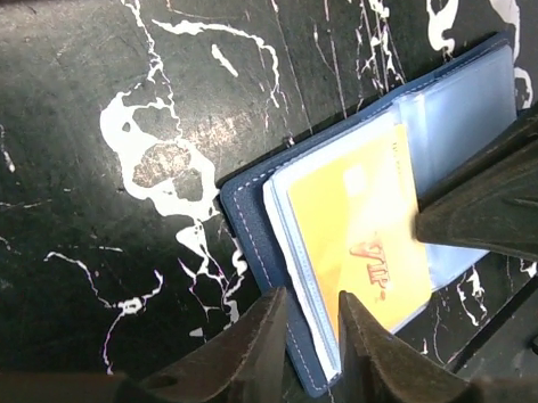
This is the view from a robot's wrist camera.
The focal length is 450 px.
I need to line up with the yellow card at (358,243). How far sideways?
18mm right
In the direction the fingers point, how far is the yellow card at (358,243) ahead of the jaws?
28mm
